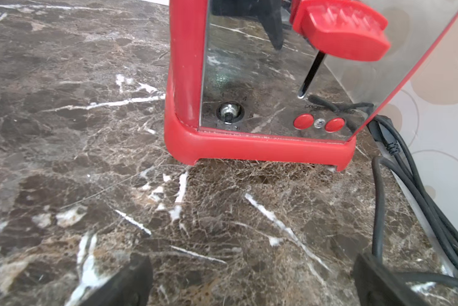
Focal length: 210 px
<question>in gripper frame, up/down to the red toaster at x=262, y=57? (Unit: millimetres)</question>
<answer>up by 77mm</answer>
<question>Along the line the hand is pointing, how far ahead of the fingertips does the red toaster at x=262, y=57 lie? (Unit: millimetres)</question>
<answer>about 66mm</answer>
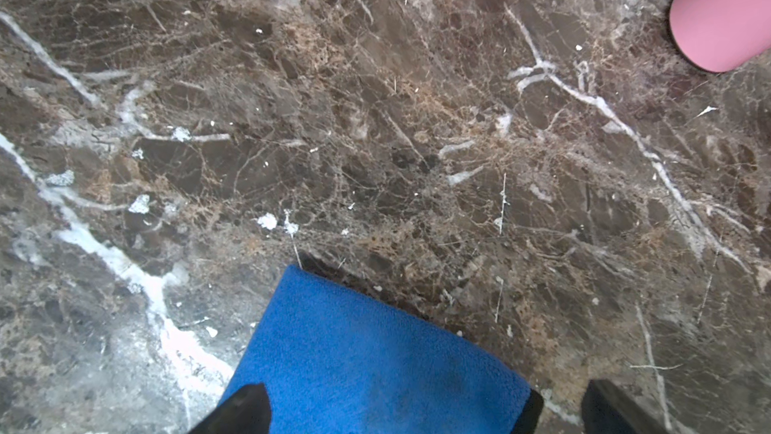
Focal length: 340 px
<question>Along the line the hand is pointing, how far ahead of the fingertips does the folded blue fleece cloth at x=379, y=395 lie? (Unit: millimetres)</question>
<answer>about 44mm</answer>
